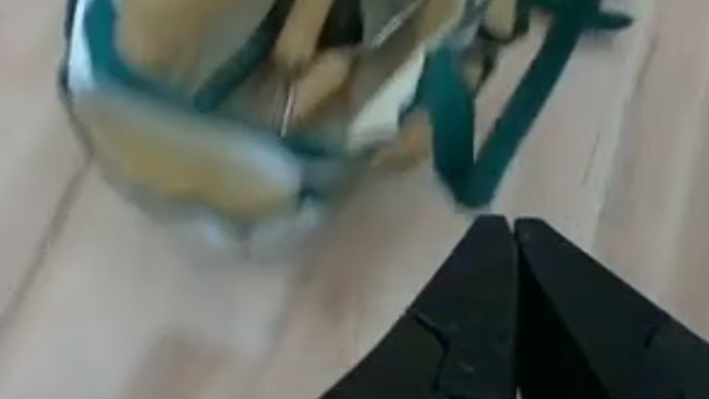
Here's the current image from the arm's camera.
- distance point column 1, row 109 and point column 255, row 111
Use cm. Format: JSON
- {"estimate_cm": 11.1}
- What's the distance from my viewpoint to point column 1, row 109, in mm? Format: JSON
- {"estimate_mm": 363}
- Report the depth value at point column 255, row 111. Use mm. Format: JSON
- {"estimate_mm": 368}
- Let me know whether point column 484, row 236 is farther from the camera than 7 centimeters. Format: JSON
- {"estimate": true}
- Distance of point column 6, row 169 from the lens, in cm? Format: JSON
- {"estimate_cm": 35.6}
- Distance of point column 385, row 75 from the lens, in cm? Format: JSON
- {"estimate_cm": 36.7}
